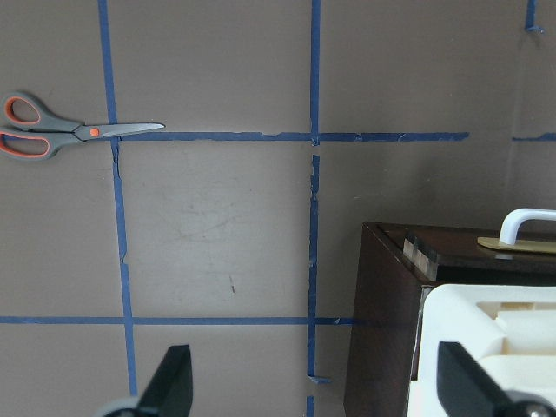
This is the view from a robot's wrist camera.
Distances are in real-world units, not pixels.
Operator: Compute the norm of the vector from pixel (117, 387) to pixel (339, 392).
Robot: About 30.3 centimeters
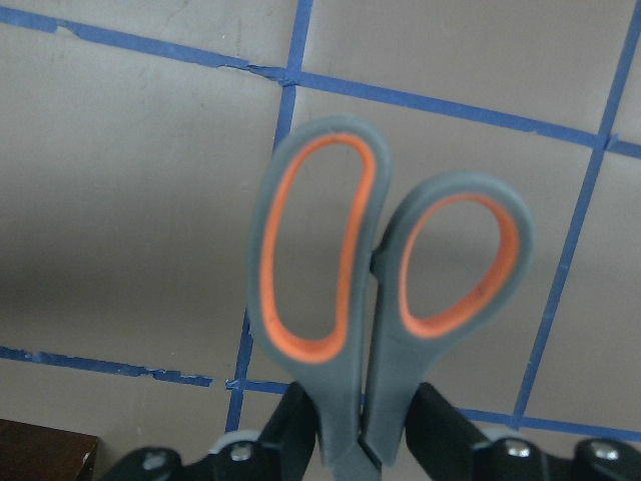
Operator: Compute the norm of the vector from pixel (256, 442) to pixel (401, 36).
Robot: About 29.7 centimeters
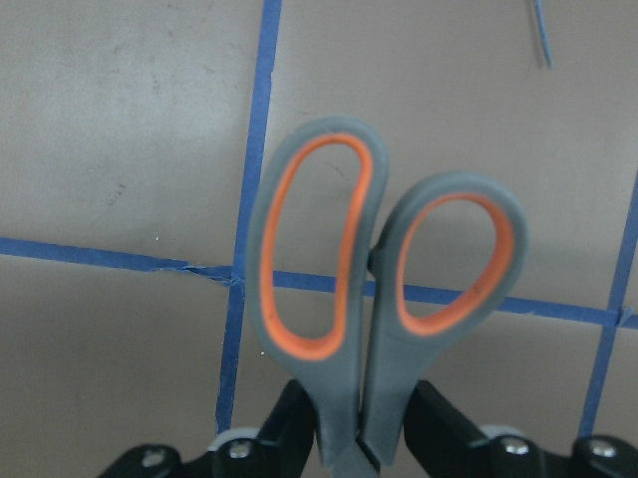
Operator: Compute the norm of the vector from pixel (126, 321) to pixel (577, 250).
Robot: About 28.2 centimeters
